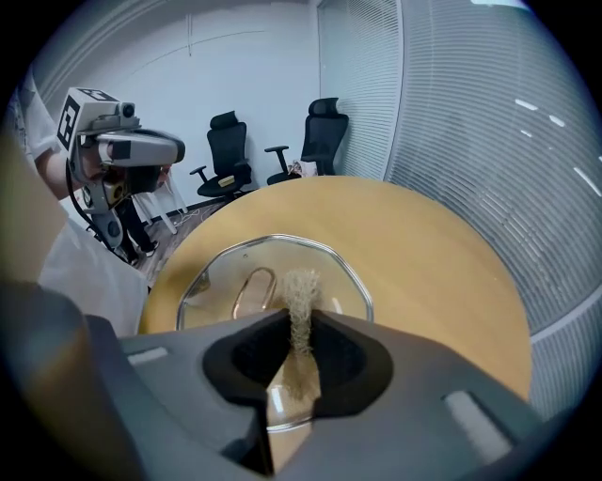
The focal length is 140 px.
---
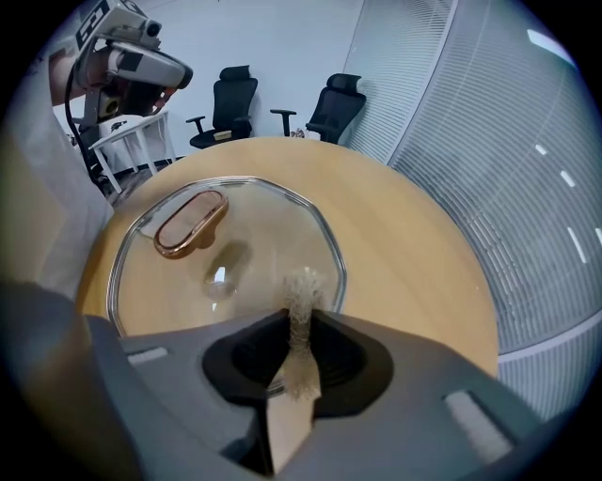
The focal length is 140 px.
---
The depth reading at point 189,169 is 25 centimeters.
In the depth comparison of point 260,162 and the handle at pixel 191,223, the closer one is the handle at pixel 191,223.
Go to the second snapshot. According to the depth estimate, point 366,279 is 18 centimeters from the camera.
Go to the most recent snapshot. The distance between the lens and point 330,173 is 33 centimeters.
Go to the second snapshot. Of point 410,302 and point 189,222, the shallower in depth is point 189,222.
